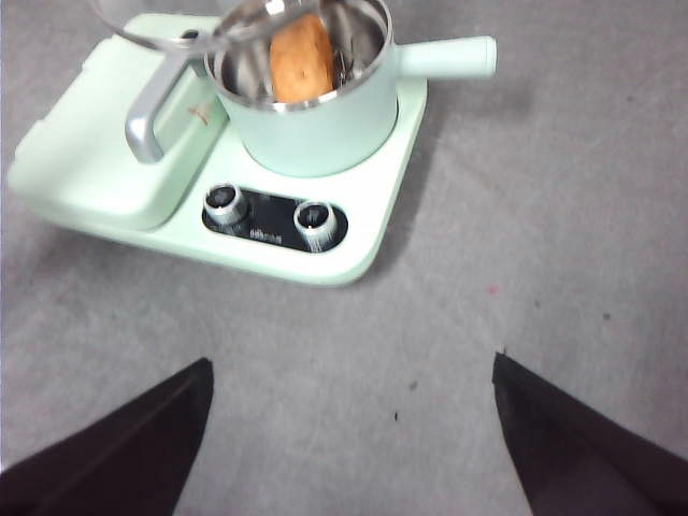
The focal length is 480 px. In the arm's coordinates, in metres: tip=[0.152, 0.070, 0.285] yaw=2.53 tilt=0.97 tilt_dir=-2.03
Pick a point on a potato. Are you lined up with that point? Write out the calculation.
Potato: pixel (300, 60)
Going straight down, the gripper lands at: (431, 504)
Error right in the picture ≈ -0.067 m
Error up in the picture ≈ 0.297 m
Picture right, in the arm's axes = (cos(yaw), sin(yaw)) = (cos(2.53), sin(2.53)) = (-0.819, 0.574)
Picture up, in the arm's axes = (-sin(yaw), cos(yaw)) = (-0.574, -0.819)
Move = error right × picture right + error up × picture up = -0.067 × (-0.819, 0.574) + 0.297 × (-0.574, -0.819) = (-0.116, -0.282) m
Target = tip + move = (0.152, 0.070) + (-0.116, -0.282) = (0.036, -0.212) m
Length of the move = √((-0.116)² + (-0.282)²) = 0.305 m
Lined up (within 0.02 m)? 0.305 ≥ 0.02, so no
